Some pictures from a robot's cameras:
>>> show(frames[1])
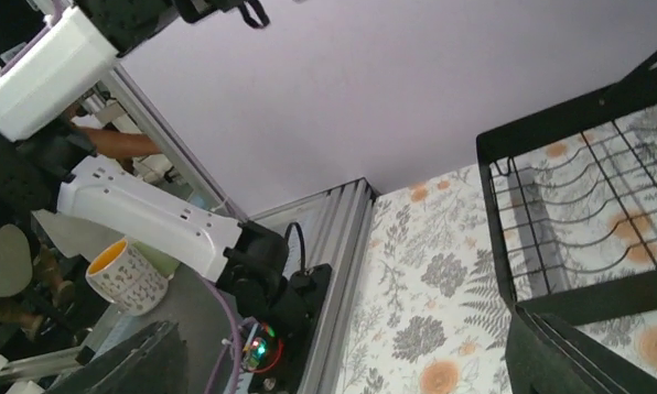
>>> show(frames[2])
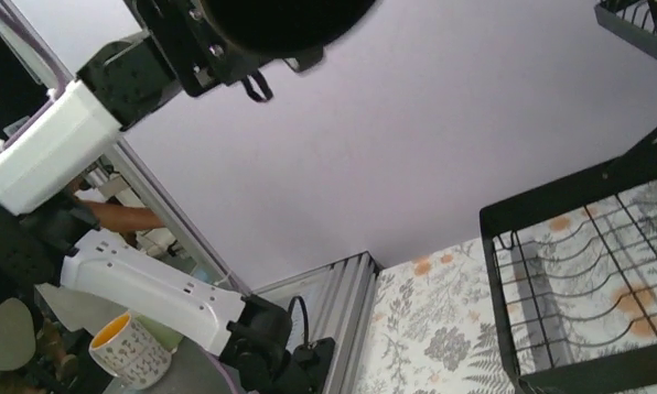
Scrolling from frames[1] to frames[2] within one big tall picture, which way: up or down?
up
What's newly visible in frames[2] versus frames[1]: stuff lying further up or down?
up
